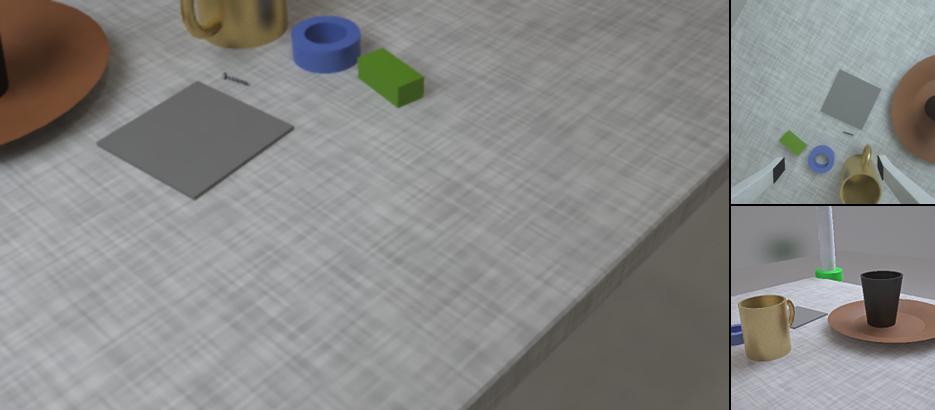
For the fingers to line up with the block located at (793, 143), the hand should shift 9 cm to the left.
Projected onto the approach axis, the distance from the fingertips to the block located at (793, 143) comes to 21 cm.
